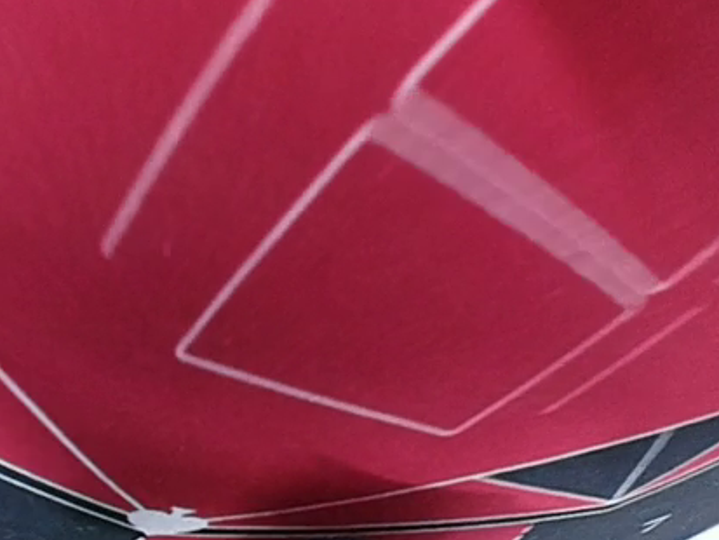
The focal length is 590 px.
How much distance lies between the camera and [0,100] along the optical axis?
0.119 ft

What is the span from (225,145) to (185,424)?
0.143 ft

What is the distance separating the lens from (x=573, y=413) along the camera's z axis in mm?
89

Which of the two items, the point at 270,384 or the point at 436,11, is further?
the point at 270,384

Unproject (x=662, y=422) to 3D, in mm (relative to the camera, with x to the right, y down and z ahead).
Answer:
(58, 28, 100)

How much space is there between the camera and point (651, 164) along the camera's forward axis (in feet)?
0.169

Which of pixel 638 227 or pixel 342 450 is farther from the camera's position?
pixel 342 450

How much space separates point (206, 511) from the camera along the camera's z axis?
0.317 ft

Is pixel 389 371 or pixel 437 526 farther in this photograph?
pixel 437 526

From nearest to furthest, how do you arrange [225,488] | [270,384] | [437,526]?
[270,384], [225,488], [437,526]

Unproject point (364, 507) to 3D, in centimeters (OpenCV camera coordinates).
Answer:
(0.2, 4.5, 10.6)

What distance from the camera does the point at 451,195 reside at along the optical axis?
5.1 centimetres

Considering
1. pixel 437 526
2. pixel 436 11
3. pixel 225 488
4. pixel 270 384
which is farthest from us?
pixel 437 526

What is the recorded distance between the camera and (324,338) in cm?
6.4

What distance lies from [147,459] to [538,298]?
5.9cm

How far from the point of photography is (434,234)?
5.4cm

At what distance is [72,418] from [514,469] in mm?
77

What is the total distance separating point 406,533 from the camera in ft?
0.401

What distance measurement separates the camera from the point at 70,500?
0.288ft

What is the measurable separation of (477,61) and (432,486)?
3.20 inches

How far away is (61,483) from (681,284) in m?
0.096

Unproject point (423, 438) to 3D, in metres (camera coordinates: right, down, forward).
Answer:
(0.010, 0.025, 0.086)

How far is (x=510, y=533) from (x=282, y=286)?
113mm
